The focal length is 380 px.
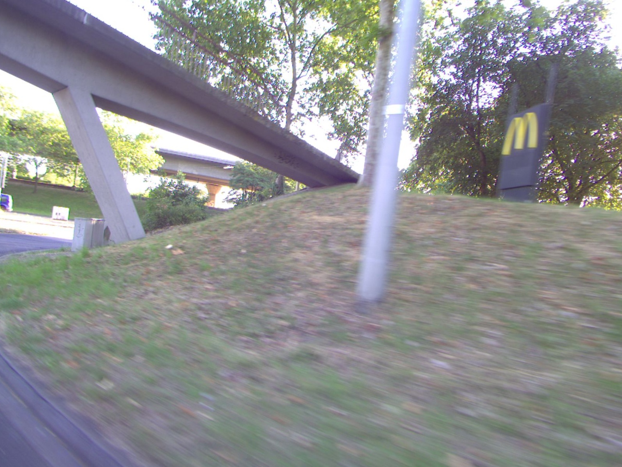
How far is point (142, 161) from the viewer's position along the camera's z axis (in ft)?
207

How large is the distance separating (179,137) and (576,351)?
1310 centimetres

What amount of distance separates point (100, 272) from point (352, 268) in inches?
205

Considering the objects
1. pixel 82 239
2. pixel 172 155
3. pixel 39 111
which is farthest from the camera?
pixel 172 155

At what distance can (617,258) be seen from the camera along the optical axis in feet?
18.4

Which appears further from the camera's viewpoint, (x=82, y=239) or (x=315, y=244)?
(x=82, y=239)

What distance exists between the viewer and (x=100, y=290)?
21.7ft

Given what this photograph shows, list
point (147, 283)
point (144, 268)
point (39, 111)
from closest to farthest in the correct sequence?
point (147, 283) → point (144, 268) → point (39, 111)

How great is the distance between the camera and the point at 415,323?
183 inches

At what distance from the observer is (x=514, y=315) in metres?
4.70

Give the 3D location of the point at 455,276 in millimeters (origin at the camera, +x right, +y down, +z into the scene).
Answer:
(2158, 628, 5760)

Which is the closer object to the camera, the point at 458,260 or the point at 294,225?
the point at 458,260

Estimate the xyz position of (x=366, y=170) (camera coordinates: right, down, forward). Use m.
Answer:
(1.72, -1.87, 11.92)

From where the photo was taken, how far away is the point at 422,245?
6815 mm

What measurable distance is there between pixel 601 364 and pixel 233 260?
20.0 ft

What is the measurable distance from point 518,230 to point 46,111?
77629 mm

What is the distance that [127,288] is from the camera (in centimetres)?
695

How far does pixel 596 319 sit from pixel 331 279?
135 inches

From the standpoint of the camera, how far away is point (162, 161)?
205ft

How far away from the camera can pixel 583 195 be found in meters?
31.0

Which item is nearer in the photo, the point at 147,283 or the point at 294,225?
the point at 147,283

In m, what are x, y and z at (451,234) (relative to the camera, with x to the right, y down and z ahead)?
(2.58, 0.03, 7.10)

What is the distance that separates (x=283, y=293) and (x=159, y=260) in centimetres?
398
